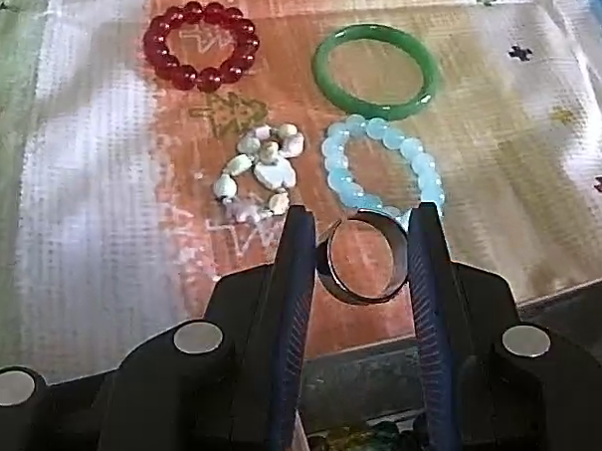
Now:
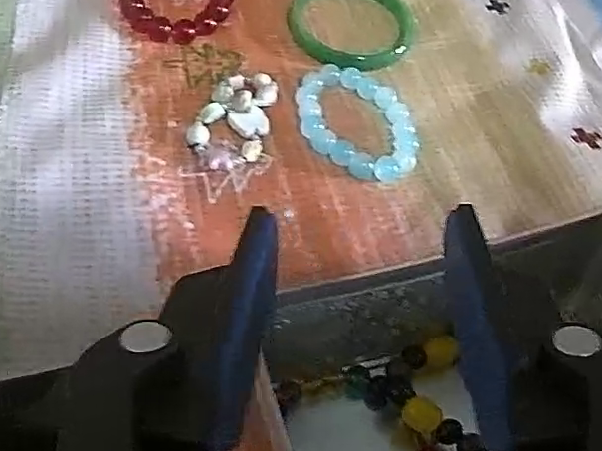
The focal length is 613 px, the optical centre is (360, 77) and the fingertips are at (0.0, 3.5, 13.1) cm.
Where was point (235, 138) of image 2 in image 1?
[262, 190]
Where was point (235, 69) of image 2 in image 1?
[261, 119]
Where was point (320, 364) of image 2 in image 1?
[351, 420]
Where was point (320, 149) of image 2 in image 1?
[348, 202]
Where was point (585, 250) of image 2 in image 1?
out of view
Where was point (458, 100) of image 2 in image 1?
[482, 150]
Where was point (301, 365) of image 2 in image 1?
[332, 420]
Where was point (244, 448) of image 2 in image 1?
out of view
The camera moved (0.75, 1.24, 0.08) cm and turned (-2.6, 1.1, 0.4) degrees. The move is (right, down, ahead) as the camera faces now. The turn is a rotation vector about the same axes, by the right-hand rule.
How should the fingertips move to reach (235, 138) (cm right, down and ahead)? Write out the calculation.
In image 1: (262, 190)
Lens distortion: too large to triangulate
Depth by eye ≈ 28.3 cm
Right of the camera = (x - centre x) × depth / focal length = (235 - 360) × 28.3 / 613 = -5.8 cm
Down from the camera = (y - centre y) × depth / focal length = (138 - 77) × 28.3 / 613 = 2.8 cm
From the fingertips = (right, down, depth) - fingertips = (-5.8, 2.8, 28.3) - (0.0, 3.5, 13.1) = (-5.8, -0.7, 15.2) cm
Would closing now pinch that exact spot? no
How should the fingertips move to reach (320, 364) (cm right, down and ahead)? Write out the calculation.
In image 1: (351, 420)
Lens distortion: large, but it has little effect on this depth
Without the rotation = (351, 420) rotated by (2.6, -1.1, -0.4) degrees = (342, 385)
Shift in x = 342 - 320 = 22 px
Pixels from centre = 342 - 360 = -18 px
Depth = (focal length × move right - pixels from centre × move ahead) / shift = (613 × 0.75 - (-18) × 0.08) / 22 = (459.75 - (-1.44)) / 22 = 461.19 / 22 = 21.0 cm
Right of the camera ≈ -1.5 cm
Down from the camera ≈ 10.7 cm
From the fingertips = (right, down, depth) - fingertips = (-1.5, 10.7, 21.0) - (0.0, 3.5, 13.1) = (-1.5, 7.2, 7.9) cm
Would closing now pinch that exact spot? no
